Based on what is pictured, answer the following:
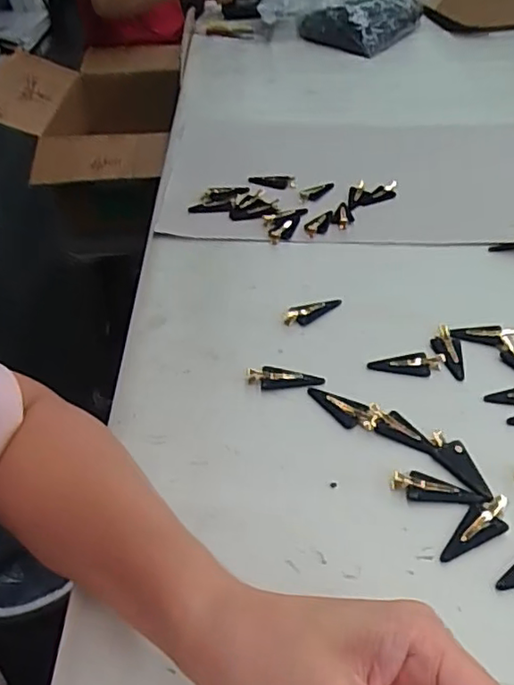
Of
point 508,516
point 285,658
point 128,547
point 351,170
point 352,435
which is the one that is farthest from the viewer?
point 351,170

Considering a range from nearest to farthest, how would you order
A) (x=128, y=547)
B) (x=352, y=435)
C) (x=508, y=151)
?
(x=128, y=547)
(x=352, y=435)
(x=508, y=151)

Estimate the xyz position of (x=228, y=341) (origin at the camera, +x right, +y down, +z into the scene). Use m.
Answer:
(-0.024, -0.001, 0.534)

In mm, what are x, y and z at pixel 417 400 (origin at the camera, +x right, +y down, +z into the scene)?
(126, 46, 470)

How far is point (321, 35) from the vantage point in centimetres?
126.7

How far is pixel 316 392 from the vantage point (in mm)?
476

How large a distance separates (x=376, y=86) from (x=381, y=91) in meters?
0.022

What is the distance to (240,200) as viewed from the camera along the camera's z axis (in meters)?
0.745

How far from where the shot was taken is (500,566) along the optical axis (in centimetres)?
35.4

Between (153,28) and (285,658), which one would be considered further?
(153,28)

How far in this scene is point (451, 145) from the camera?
3.015ft

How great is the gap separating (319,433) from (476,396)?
13.3cm

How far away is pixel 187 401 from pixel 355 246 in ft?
0.944

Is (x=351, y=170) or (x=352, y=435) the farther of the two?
(x=351, y=170)

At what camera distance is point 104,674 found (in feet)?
1.017

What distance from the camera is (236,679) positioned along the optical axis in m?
0.211

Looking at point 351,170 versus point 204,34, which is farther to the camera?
point 204,34

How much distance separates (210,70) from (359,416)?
0.865 meters

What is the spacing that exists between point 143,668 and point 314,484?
0.514 feet

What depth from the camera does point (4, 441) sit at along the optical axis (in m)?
0.349

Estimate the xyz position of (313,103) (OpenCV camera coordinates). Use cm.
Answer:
(10.1, -42.0, 109.7)

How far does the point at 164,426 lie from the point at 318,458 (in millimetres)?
116

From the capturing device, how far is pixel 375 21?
1.238m
